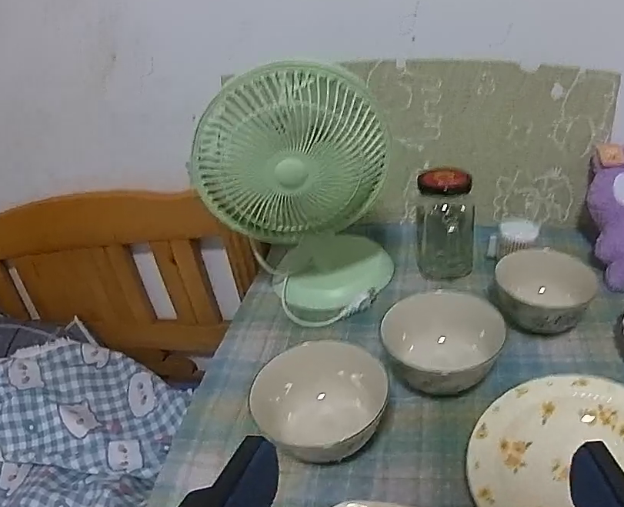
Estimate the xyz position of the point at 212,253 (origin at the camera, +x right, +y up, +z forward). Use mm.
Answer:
(-184, 3, 864)

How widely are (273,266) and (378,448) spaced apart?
379 mm

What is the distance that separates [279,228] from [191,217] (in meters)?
0.33

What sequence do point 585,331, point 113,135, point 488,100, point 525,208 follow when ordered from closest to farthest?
1. point 585,331
2. point 488,100
3. point 525,208
4. point 113,135

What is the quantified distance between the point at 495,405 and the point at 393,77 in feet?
1.54

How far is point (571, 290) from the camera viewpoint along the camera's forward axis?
0.51 meters

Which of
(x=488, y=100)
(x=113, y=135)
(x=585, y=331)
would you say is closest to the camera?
(x=585, y=331)

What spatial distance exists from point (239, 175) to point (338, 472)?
31.2 cm

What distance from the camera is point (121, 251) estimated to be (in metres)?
0.89

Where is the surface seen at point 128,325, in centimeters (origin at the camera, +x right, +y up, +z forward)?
(-41.7, -14.4, 99.7)

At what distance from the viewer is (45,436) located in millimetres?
753

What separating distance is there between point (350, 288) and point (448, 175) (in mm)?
199

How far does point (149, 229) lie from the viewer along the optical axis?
0.84 meters

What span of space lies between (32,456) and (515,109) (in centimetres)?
98.8

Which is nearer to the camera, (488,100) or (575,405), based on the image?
(575,405)

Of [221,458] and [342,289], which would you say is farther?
[342,289]

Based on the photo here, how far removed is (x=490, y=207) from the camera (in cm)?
70.5

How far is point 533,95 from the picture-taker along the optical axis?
599 mm

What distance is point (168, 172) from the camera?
2.641ft

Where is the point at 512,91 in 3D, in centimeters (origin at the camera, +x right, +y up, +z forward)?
(27.1, 24.1, 60.5)

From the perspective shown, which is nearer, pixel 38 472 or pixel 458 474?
pixel 458 474

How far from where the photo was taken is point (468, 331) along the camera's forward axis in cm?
47.5

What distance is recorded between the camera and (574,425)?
37.4 centimetres
